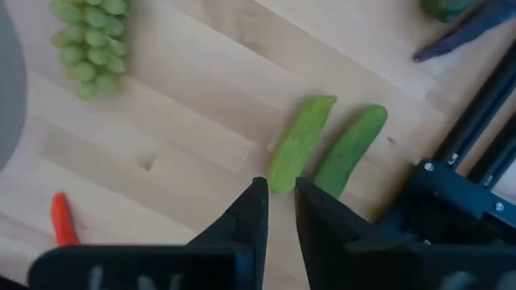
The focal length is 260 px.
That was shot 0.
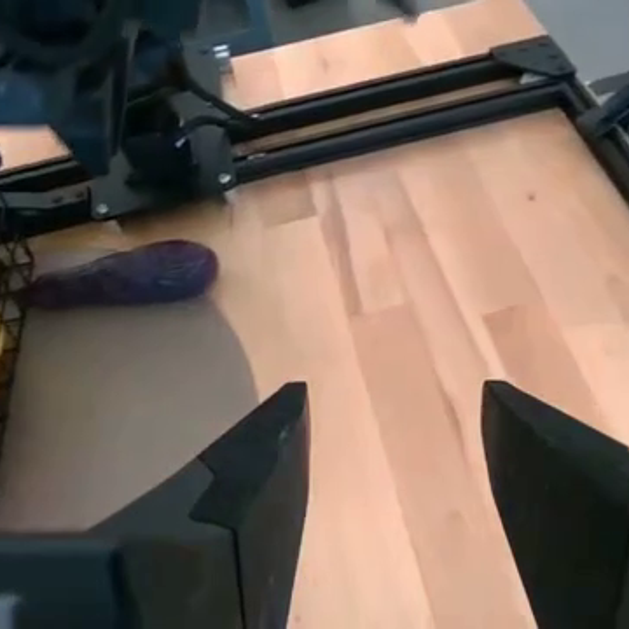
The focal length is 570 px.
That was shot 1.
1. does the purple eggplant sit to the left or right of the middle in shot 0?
right
